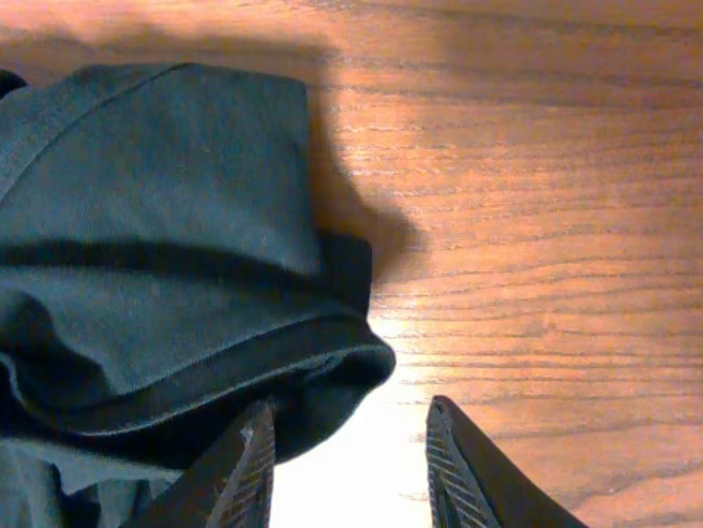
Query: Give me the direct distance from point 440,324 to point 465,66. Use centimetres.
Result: 10.2 cm.
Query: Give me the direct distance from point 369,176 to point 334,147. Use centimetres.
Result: 1.8 cm.
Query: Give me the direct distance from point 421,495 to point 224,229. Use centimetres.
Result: 15.0 cm.
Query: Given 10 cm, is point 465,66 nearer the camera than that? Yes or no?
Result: No.
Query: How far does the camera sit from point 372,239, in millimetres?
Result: 194 mm.
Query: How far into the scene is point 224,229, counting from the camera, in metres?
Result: 0.158 m.
